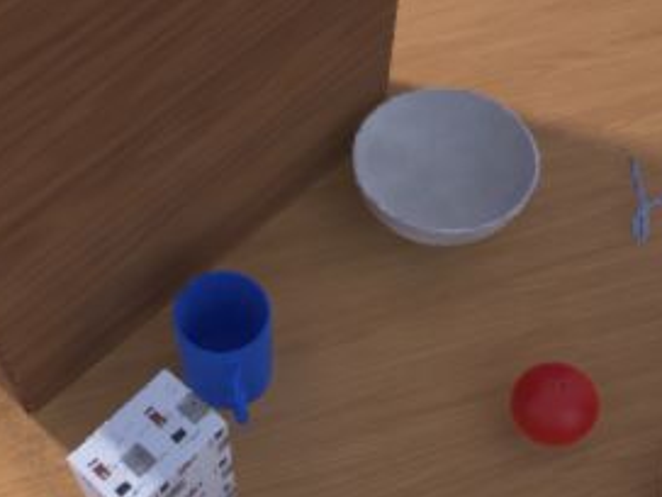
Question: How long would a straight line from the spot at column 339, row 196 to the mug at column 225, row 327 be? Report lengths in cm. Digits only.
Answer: 18.8

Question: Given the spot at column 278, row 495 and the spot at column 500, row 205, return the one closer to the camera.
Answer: spot at column 278, row 495

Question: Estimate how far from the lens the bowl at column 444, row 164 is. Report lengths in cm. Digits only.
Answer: 102.2

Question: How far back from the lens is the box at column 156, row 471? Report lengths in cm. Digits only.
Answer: 67.9

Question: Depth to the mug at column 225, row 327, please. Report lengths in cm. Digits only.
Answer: 90.7

